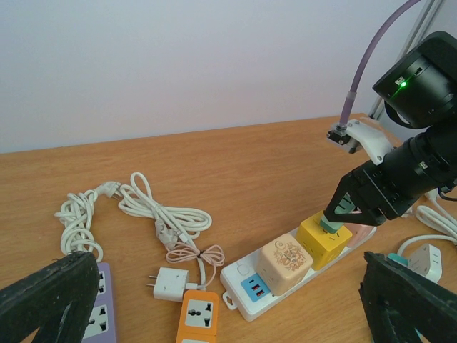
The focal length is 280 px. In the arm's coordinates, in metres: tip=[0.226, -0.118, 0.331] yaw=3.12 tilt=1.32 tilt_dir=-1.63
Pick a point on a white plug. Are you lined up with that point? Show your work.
White plug: at (424, 260)
Where the gripper would land, going straight down: below the image
Gap right in the image ≈ 0.324 m
Gap up in the image ≈ 0.179 m
Image right, in the arm's axes = (cos(yaw), sin(yaw)) = (cos(3.12), sin(3.12)) = (-1.000, 0.022)
Image up, in the arm's axes = (-sin(yaw), cos(yaw)) = (-0.022, -1.000)
Move = gap right × image right + gap up × image up = 0.324 × (-1.000, 0.022) + 0.179 × (-0.022, -1.000) = (-0.328, -0.172) m
Target = tip + move = (0.226, -0.118) + (-0.328, -0.172) = (-0.102, -0.290) m
Length of the move = √((-0.328)² + (-0.172)²) = 0.370 m
Lined up (within 0.02 m)? 0.370 ≥ 0.02, so no
